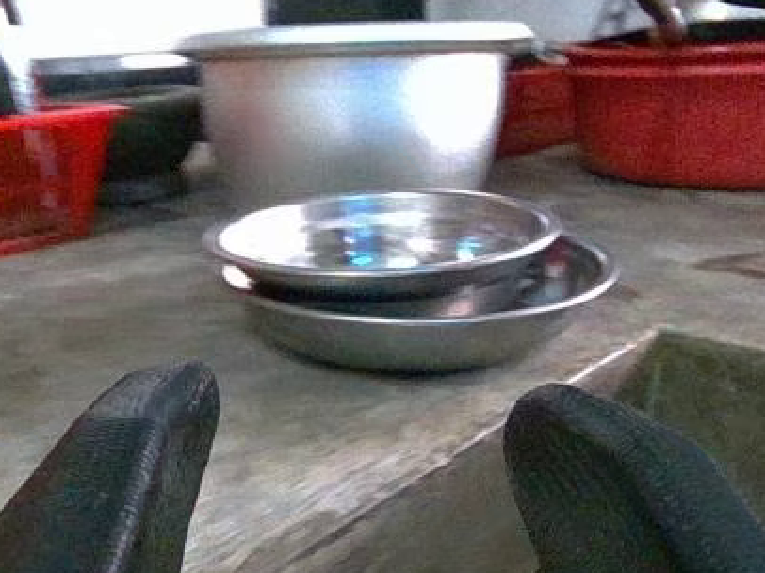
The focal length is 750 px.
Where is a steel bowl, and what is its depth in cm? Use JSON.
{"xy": [394, 242], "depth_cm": 37.5}
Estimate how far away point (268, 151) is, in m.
0.479
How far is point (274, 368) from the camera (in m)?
0.297
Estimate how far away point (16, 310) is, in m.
0.382
